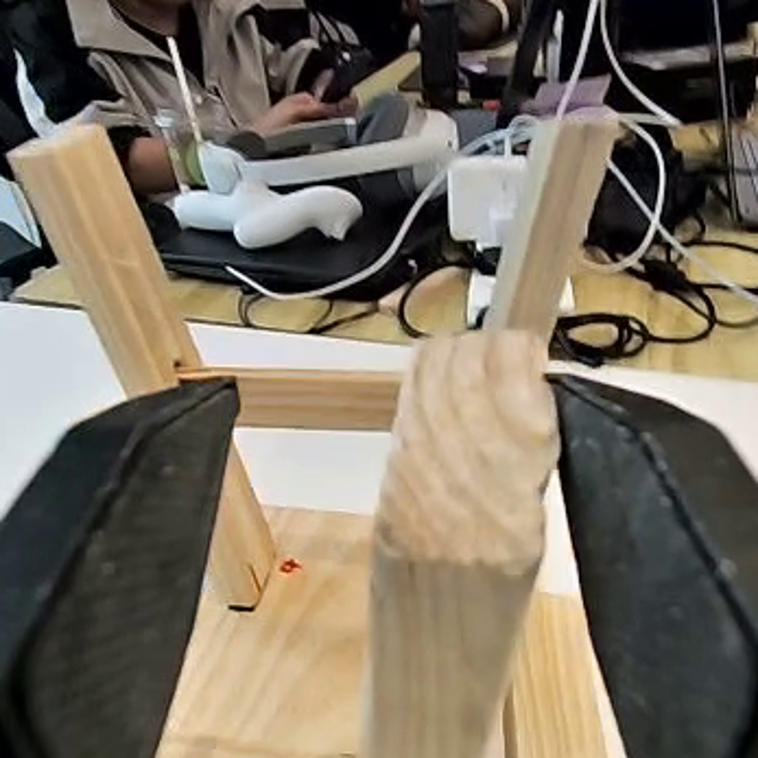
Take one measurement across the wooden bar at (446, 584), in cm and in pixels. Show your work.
Actual size ≈ 2.2 cm
Edge pixels: (373, 573), (530, 598)
Apparent size = √((530 − 373)² + (598 − 573)²) = 159 px
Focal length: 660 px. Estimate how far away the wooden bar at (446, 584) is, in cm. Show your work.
Depth = focal length × actual size ÷ apparent size = 660 × 2.2 ÷ 159 = 9.1 cm
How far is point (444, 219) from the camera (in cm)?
71.4
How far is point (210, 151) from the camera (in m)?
0.748
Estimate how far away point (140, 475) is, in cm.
7.0
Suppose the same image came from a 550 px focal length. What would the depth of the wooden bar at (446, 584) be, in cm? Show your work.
Depth = focal length × actual size ÷ apparent size = 550 × 2.2 ÷ 159 = 7.6 cm
